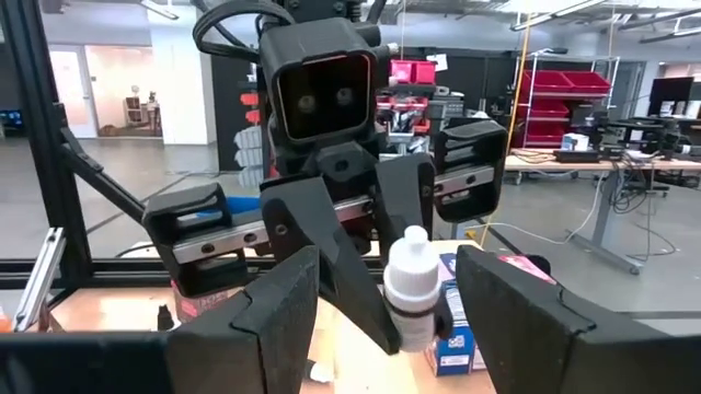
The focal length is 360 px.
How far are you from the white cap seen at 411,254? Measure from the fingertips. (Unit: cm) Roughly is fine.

1 cm

